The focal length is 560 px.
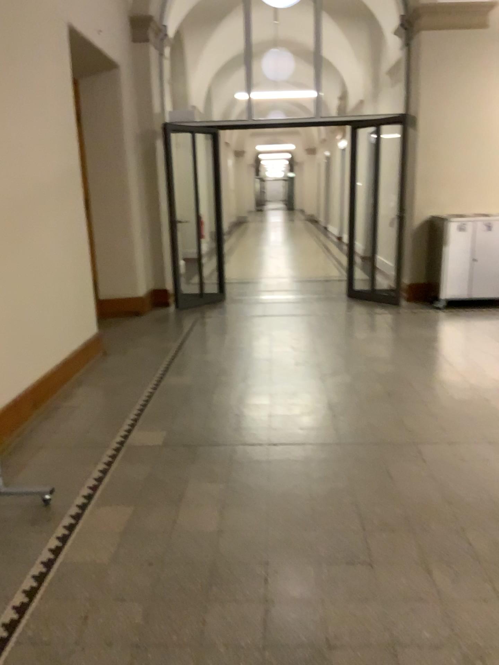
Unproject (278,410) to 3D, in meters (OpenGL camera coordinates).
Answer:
(0.19, -0.55, -3.59)

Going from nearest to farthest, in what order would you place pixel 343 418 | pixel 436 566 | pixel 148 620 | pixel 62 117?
pixel 148 620
pixel 436 566
pixel 343 418
pixel 62 117

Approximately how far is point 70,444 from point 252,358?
186cm

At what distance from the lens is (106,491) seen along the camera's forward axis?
8.76 feet

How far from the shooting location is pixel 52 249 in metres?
3.75

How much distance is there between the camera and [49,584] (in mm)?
2037

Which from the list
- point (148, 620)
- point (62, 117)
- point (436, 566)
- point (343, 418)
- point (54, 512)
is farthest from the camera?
point (62, 117)

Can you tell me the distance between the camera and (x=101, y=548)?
2.24 meters

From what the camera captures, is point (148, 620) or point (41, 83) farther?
point (41, 83)

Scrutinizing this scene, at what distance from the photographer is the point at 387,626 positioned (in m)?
1.79

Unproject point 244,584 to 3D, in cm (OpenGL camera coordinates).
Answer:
(-1, -94, -201)

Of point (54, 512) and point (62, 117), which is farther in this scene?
point (62, 117)

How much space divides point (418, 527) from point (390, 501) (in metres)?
0.22

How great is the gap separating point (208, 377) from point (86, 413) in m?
1.00

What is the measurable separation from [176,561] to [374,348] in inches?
122

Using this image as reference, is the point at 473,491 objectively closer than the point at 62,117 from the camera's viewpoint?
Yes

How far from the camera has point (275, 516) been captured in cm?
242

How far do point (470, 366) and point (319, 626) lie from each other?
304cm

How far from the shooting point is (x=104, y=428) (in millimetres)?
3383

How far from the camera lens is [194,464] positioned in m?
2.90

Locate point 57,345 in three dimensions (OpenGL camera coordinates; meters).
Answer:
(-1.32, -0.14, -3.83)

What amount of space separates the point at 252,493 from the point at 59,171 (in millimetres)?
2621

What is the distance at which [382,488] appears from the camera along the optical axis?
2.62 metres
